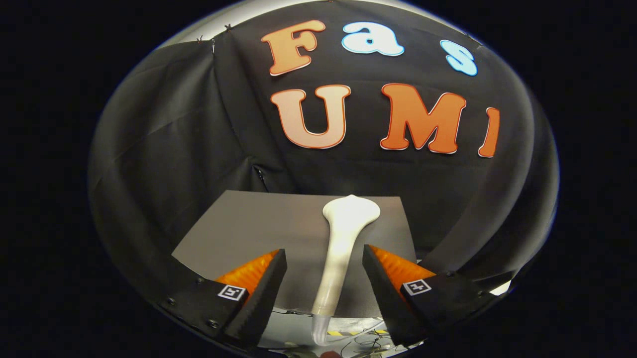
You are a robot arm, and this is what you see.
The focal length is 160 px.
further back: point (187,235) or point (241,119) - Point (241,119)
point (265,161) depth value - 94 centimeters
point (378,68) vs point (221,233) farther - Point (378,68)
3D dist point (265,161) to point (378,68) - 83 centimeters
which nearer point (355,227) vs point (431,227) - Point (355,227)
3D dist point (221,233) to point (241,119) - 71 centimeters
Euclidean point (355,227)–point (187,235) - 43 centimeters
